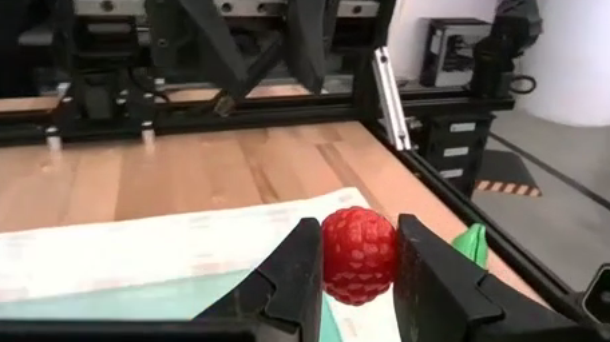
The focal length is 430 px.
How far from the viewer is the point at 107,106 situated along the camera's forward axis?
539 millimetres

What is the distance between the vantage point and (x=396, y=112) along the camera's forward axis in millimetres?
581

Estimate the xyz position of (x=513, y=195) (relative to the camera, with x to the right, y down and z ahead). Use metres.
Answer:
(1.071, 0.127, 2.193)

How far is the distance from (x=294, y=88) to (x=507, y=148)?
238.1cm

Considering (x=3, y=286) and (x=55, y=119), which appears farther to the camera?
(x=55, y=119)

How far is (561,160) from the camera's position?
258.6cm

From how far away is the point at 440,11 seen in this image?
344.6 centimetres

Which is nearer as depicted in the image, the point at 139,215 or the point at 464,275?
the point at 464,275

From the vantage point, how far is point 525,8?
65.5 centimetres

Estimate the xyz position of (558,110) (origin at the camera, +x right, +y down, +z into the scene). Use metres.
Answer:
(1.881, -0.451, 3.130)

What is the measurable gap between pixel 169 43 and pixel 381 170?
341mm

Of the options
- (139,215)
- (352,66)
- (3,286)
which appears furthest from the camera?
(352,66)

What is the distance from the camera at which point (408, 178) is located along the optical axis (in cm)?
50.9

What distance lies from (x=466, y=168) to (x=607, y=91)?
295.2cm

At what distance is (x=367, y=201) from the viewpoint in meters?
0.46

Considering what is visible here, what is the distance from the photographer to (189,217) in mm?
412

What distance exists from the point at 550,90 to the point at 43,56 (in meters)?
3.29

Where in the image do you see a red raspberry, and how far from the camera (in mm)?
[357,255], 95 mm
